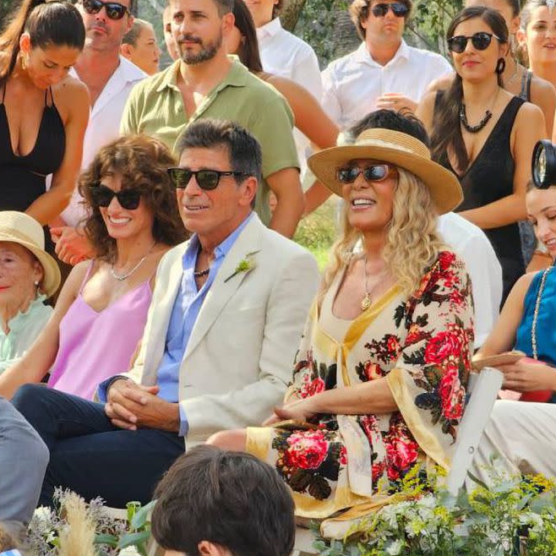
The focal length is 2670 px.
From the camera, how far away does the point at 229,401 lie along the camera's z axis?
888 cm

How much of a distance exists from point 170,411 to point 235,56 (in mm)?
3310

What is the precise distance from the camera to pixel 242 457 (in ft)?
19.6

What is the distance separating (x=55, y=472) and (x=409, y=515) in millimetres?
1972

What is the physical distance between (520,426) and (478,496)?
1.03 m

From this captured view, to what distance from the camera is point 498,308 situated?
406 inches

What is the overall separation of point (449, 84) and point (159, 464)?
3709mm

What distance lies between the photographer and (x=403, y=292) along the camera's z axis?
324 inches

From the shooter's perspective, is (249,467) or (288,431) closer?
(249,467)

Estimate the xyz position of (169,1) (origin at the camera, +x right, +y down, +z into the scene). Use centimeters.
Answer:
(-48, -123, 1188)

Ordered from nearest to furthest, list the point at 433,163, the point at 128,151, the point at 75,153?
the point at 433,163 < the point at 128,151 < the point at 75,153

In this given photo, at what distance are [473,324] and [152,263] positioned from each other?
237 centimetres

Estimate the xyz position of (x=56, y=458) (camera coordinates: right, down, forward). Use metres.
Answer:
(-0.73, 0.60, 8.83)

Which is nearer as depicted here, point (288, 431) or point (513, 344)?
point (288, 431)

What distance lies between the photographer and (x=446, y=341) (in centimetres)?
796

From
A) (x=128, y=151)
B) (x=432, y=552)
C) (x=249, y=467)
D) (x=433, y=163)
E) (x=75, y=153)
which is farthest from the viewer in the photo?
(x=75, y=153)

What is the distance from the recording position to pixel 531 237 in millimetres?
12100

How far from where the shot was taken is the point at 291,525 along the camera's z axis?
5.89m

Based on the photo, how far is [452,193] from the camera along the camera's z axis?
8.64 m

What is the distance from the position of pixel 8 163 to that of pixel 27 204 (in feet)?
0.76

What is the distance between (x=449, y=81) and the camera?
12134 mm

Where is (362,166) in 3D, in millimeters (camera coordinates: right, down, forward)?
(274, -365, 8711)

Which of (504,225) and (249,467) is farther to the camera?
(504,225)
